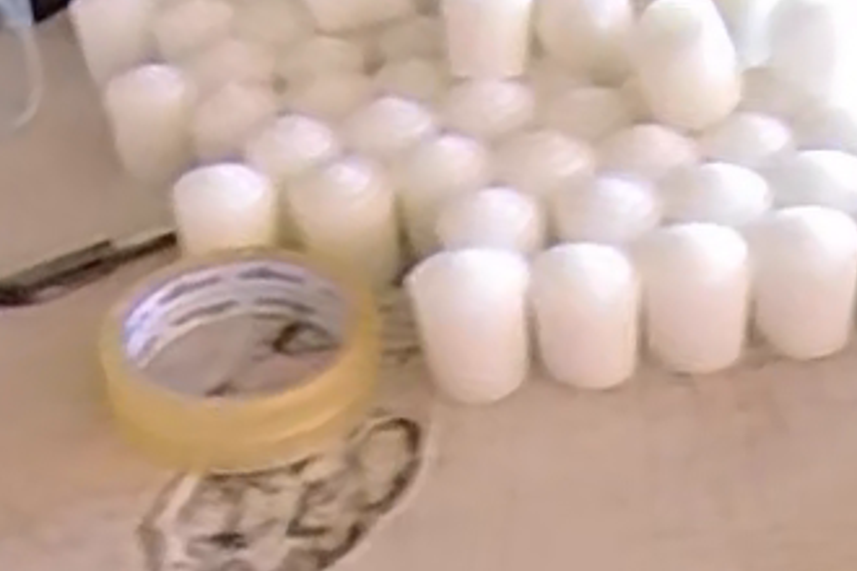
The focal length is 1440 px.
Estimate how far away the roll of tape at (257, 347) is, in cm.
50.0
